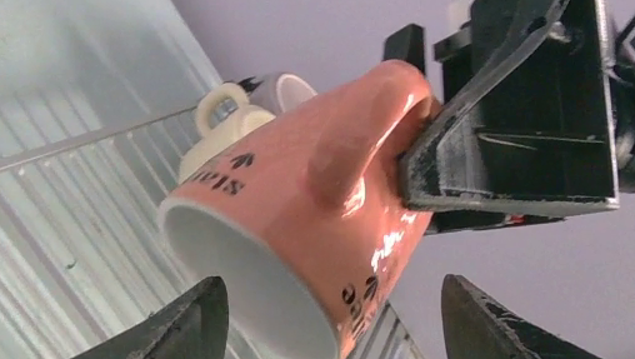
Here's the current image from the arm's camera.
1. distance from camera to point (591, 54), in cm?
18.3 centimeters
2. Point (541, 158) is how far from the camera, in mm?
178 millimeters
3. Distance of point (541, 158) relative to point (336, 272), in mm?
89 millimeters
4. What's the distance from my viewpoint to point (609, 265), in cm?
68.9 centimeters
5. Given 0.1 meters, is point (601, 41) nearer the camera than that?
No
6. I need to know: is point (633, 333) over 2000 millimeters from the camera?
No
